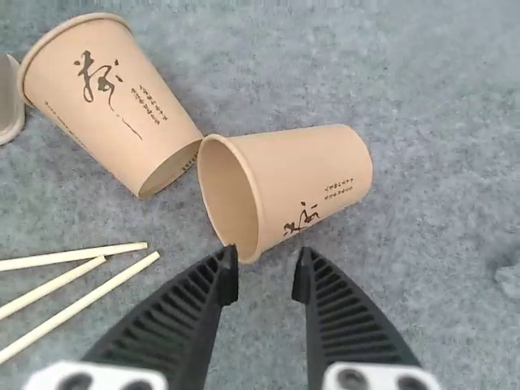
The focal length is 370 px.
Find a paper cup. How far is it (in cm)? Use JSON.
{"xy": [284, 191], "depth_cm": 17.9}
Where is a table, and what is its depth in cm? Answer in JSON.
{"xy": [423, 81], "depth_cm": 31.6}
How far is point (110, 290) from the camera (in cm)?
20.9
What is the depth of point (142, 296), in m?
0.21
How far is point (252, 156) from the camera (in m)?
0.17
